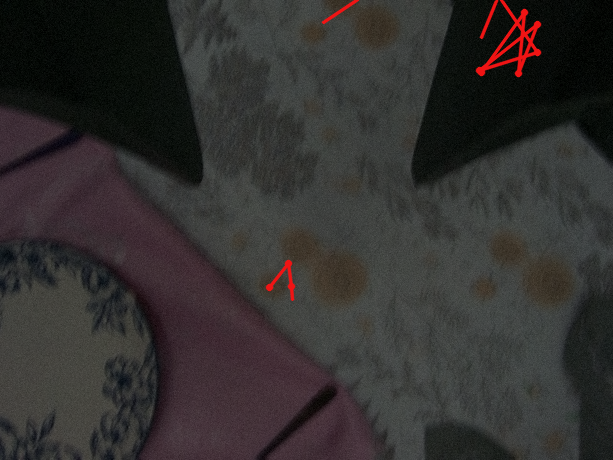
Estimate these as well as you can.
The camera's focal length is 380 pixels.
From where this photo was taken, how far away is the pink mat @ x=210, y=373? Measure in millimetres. 300 mm
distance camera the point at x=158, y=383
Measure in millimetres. 284 mm
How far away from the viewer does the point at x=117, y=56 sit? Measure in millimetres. 81 mm
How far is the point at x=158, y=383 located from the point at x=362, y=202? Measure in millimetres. 214 mm
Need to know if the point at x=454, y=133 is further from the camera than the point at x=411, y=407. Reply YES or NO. NO
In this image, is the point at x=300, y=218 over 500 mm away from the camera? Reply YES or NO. NO
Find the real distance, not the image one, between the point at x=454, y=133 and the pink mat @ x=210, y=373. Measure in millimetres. 268 mm
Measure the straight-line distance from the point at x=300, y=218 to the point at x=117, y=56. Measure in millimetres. 238 mm
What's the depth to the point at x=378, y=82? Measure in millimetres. 323 mm
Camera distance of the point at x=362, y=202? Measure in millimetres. 315 mm
